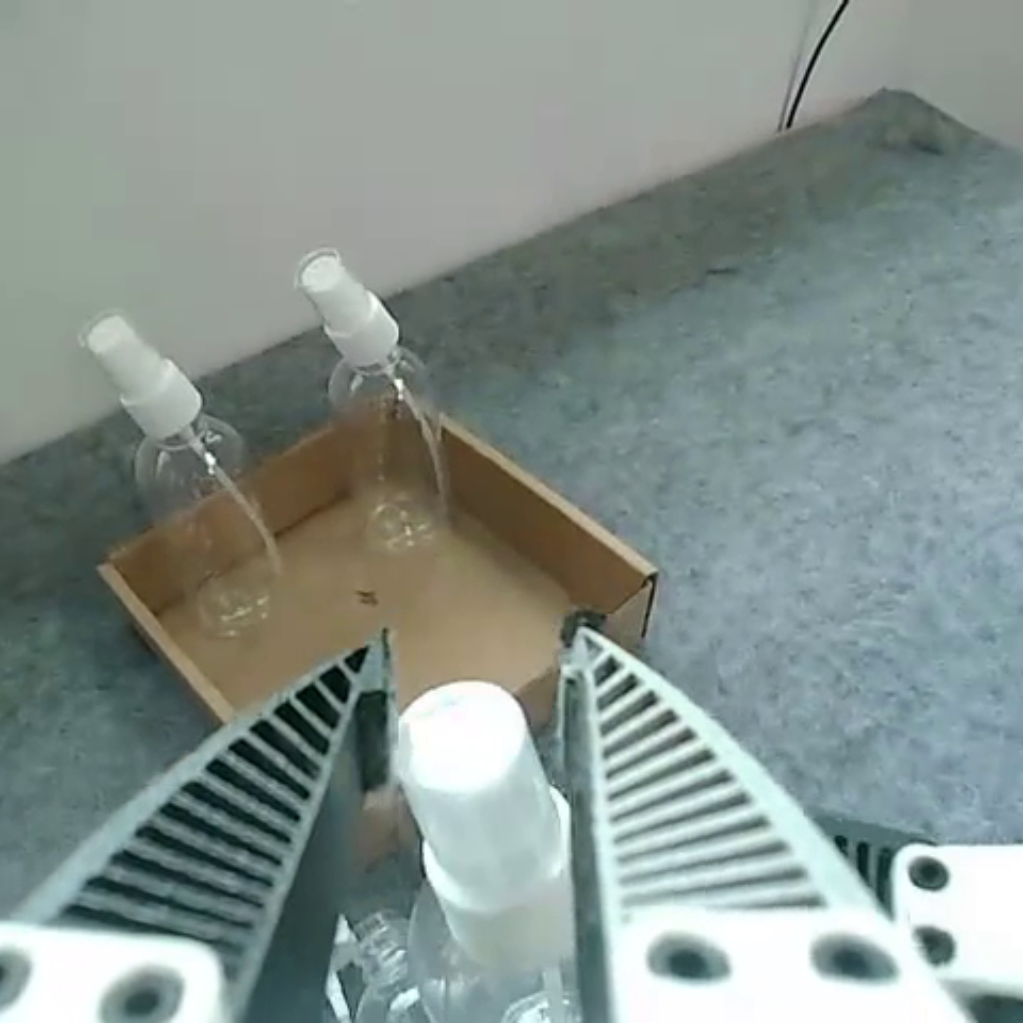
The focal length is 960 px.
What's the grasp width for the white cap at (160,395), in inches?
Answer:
0.7 inches
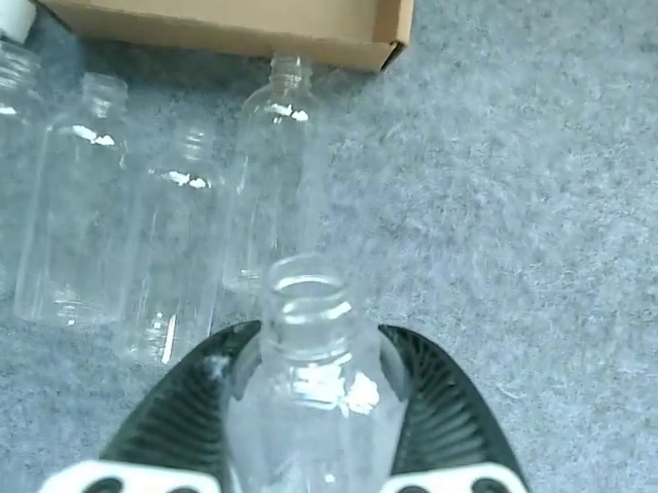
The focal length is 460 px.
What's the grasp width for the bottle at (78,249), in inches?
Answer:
1.8 inches
